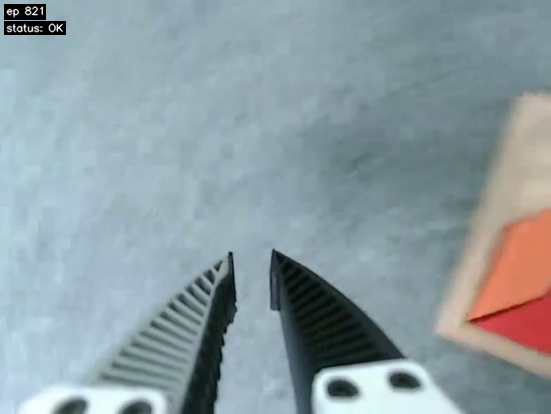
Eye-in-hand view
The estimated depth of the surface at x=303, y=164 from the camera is 18.3 cm.
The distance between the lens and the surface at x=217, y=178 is 18.8 cm.
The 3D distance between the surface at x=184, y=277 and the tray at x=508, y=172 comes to 15.7 cm.
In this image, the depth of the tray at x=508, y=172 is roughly 17.2 cm.
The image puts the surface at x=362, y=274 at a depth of 18.6 cm.
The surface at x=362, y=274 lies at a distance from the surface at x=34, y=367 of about 18.3 cm.
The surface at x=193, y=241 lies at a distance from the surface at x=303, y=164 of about 6.6 cm.
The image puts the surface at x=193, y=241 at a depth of 19.3 cm.
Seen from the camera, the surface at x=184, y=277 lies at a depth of 19.5 cm.
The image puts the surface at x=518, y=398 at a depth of 18.6 cm.
